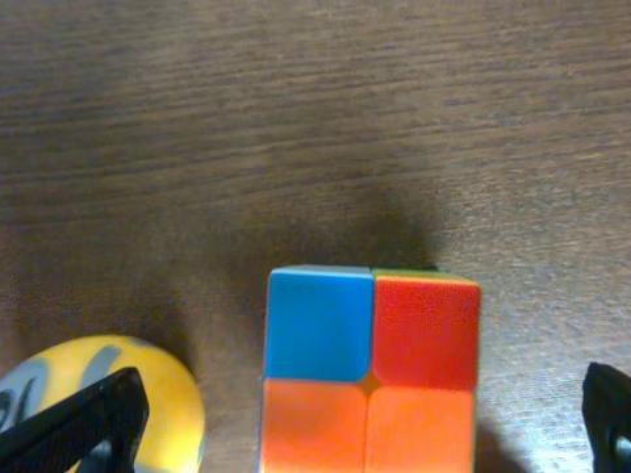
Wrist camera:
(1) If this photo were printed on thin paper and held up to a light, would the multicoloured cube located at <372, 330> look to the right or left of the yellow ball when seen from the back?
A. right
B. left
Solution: B. left
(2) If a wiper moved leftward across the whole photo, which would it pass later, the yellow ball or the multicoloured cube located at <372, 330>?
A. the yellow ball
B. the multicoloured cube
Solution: A. the yellow ball
